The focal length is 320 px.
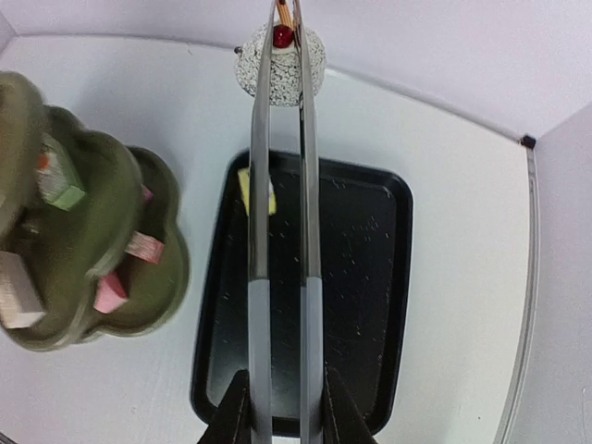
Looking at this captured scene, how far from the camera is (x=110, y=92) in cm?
42.5

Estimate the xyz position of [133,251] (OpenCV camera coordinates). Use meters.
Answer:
(-0.178, 0.033, 0.334)

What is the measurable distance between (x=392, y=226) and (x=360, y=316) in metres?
0.13

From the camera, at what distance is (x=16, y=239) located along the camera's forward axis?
0.23 metres

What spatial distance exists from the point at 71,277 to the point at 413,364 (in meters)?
0.40

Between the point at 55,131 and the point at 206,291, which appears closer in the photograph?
the point at 55,131

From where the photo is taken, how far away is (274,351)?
35.7 cm

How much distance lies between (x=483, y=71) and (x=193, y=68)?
45.4cm

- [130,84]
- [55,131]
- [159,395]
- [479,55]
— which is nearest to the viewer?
[55,131]

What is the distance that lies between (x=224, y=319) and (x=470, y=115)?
519 mm

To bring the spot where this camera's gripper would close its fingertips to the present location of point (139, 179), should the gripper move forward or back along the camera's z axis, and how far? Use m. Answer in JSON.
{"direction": "forward", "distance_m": 0.157}

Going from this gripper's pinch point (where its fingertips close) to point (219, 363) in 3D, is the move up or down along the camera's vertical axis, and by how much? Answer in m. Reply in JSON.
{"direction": "down", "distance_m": 0.115}

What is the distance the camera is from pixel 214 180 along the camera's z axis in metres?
0.40

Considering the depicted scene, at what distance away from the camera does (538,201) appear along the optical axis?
455mm

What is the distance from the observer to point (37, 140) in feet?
0.44

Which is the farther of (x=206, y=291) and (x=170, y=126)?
(x=170, y=126)

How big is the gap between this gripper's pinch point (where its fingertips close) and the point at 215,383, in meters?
0.30

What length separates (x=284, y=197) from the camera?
1.331 ft

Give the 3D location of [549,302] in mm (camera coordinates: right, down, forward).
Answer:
(422, 129, 385)

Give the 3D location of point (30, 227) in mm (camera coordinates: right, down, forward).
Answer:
(-244, 4, 231)

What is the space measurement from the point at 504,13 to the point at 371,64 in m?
0.23

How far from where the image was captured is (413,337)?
0.38 meters

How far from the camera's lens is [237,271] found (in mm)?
377

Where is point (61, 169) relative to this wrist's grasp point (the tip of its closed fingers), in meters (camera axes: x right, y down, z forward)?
(-0.192, -0.096, 0.125)

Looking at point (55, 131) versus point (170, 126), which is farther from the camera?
point (170, 126)

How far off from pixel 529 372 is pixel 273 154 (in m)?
0.53

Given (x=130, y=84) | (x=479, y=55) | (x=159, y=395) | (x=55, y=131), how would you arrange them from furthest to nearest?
(x=130, y=84) > (x=479, y=55) > (x=159, y=395) > (x=55, y=131)
